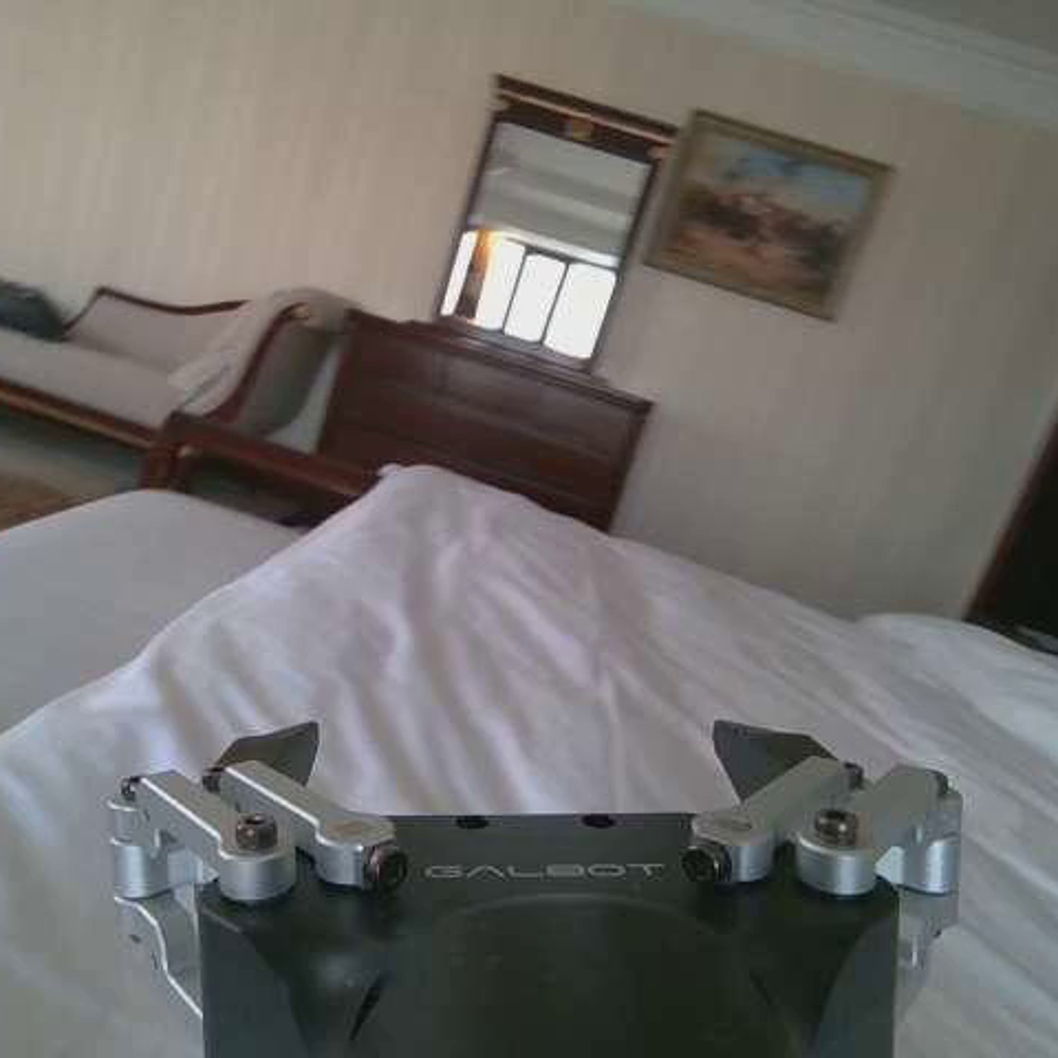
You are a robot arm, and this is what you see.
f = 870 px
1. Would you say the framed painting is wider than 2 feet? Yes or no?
Yes
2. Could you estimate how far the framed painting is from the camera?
11.3 feet
